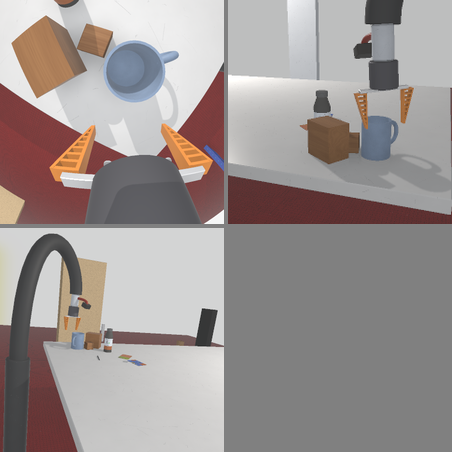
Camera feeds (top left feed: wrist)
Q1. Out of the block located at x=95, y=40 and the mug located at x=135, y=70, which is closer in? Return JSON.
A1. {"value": "block"}

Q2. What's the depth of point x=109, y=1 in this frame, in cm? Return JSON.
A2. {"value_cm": 16.5}

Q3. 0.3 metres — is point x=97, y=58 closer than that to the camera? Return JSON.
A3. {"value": true}

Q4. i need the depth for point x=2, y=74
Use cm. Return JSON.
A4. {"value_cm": 20.2}

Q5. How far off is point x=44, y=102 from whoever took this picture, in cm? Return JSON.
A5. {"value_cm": 22.7}

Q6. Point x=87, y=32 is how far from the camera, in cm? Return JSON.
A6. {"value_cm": 15.3}

